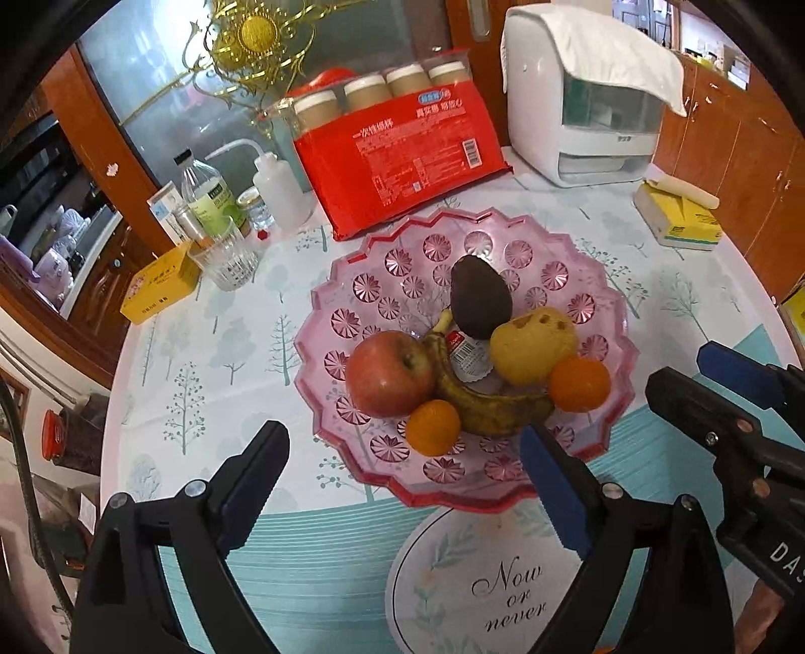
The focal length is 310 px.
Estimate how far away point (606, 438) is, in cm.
16.3
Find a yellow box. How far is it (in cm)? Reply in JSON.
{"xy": [166, 280], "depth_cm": 39.8}
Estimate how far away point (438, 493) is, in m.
0.172
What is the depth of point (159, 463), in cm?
28.6
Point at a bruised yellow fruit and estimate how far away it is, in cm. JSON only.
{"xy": [527, 346], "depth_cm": 21.2}
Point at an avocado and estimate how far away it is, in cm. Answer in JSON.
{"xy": [479, 292], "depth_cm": 26.0}
